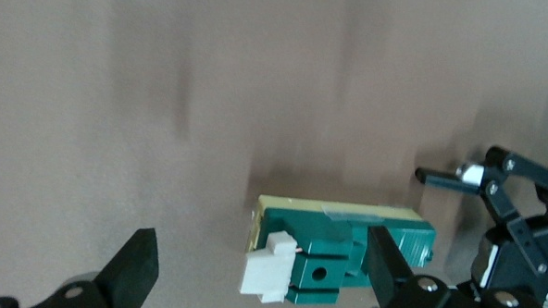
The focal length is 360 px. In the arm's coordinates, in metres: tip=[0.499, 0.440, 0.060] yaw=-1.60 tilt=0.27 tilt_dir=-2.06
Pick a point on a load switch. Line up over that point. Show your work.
Load switch: at (344, 245)
Where the gripper would land: (244, 179)
Gap right in the image ~ 0.049 m
Gap up in the image ~ -0.027 m
Image right, in the arm's axes = (cos(yaw), sin(yaw)) = (cos(-1.60), sin(-1.60)) = (-0.029, -1.000)
Image up, in the arm's axes = (-sin(yaw), cos(yaw)) = (1.000, -0.029)
Move = gap right * image right + gap up * image up = 0.049 * (-0.029, -1.000) + (-0.027) * (1.000, -0.029) = (-0.028, -0.048) m
Goal = tip + move = (0.499, 0.440) + (-0.028, -0.048) = (0.471, 0.392) m
Distance to move = sqrt((-0.028)**2 + (-0.048)**2) = 0.056 m
Lined up before moving (within 0.02 m)? 0.056 >= 0.02, so no
